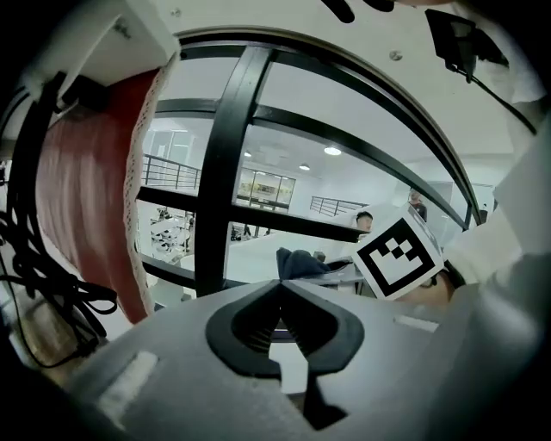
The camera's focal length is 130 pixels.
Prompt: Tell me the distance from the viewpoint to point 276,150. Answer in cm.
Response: 591.6cm.

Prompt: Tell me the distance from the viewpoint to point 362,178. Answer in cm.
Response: 395.6cm.

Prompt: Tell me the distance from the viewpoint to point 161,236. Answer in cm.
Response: 331.6cm.

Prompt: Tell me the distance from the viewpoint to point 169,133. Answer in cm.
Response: 370.8cm.

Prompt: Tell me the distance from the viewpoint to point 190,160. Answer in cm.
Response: 427.8cm.

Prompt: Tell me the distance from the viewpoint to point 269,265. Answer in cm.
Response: 191.4cm.

